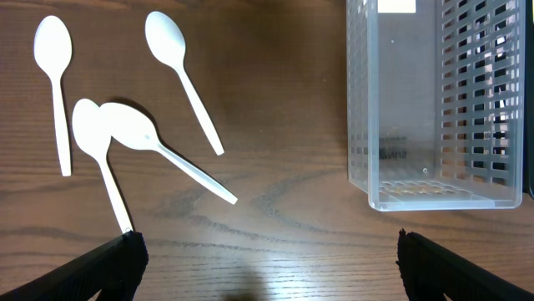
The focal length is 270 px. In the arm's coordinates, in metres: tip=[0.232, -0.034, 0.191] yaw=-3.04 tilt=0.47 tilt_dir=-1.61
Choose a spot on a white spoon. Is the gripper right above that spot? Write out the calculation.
White spoon: pixel (52, 45)
Where the gripper would land: (254, 182)
Gap right in the image ≈ -0.213 m
Gap up in the image ≈ 0.142 m
Image right, in the arm's axes = (cos(yaw), sin(yaw)) = (cos(-3.04), sin(-3.04)) = (-0.995, -0.101)
Image up, in the arm's axes = (-sin(yaw), cos(yaw)) = (0.101, -0.995)
Move = gap right × image right + gap up × image up = -0.213 × (-0.995, -0.101) + 0.142 × (0.101, -0.995) = (0.226, -0.120) m
New position = tip + move = (0.232, -0.034) + (0.226, -0.120) = (0.458, -0.154) m
Length of the move = √(0.226² + (-0.120)²) = 0.256 m
Lined up (within 0.02 m)? 0.256 ≥ 0.02, so no
